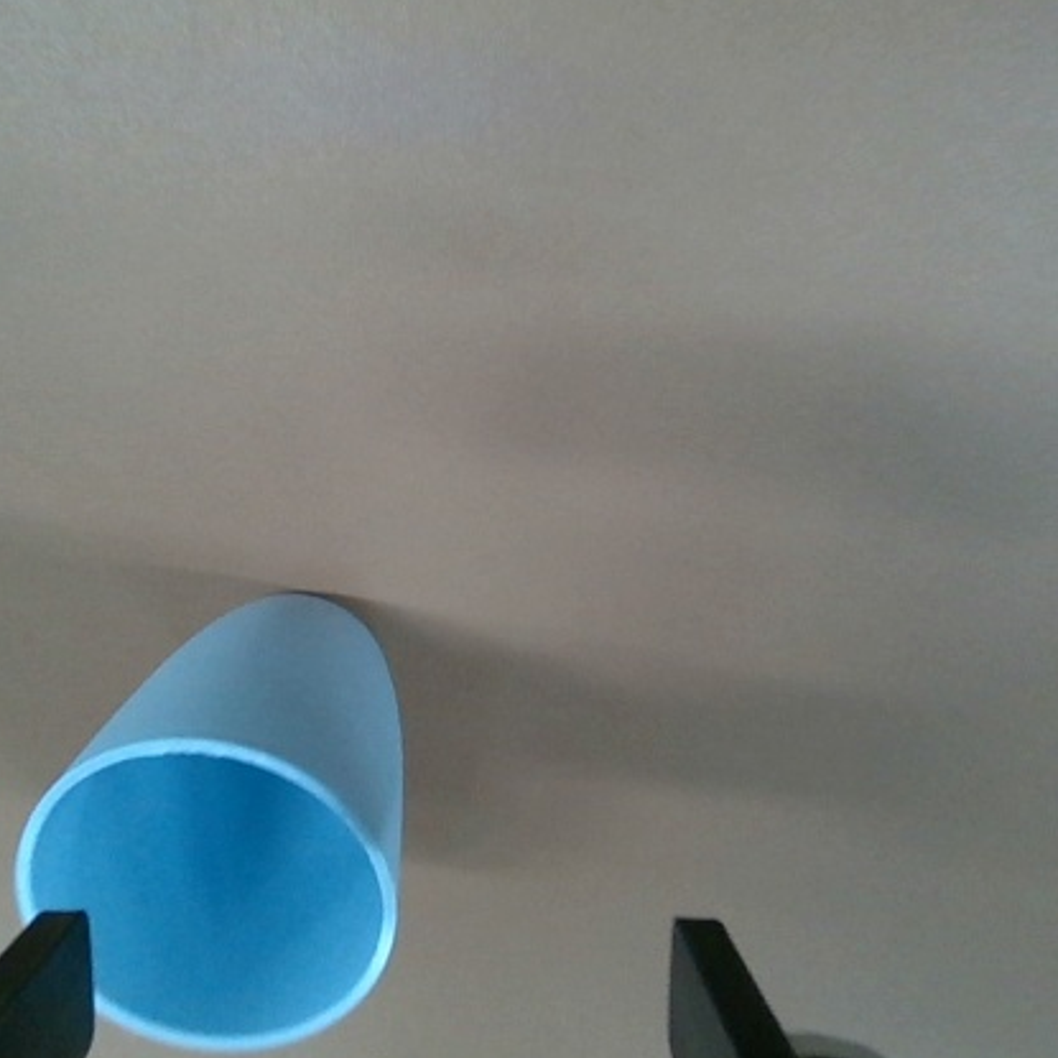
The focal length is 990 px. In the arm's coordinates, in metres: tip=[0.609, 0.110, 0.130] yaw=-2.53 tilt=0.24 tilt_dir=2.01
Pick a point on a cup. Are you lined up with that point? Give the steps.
Cup: pixel (220, 845)
Where the gripper would land: (430, 632)
Gap right in the picture ≈ -0.054 m
Gap up in the picture ≈ -0.043 m
Picture right, in the arm's axes = (cos(yaw), sin(yaw)) = (cos(-2.53), sin(-2.53)) = (-0.819, -0.574)
Picture up, in the arm's axes = (-sin(yaw), cos(yaw)) = (0.574, -0.819)
Move = gap right * picture right + gap up * picture up = -0.054 * (-0.819, -0.574) + (-0.043) * (0.574, -0.819) = (0.020, 0.066) m
Goal = tip + move = (0.609, 0.110) + (0.020, 0.066) = (0.629, 0.176) m
Distance to move = sqrt(0.020^2 + 0.066^2) = 0.069 m
Lined up (within 0.02 m)? 0.069 >= 0.02, so no
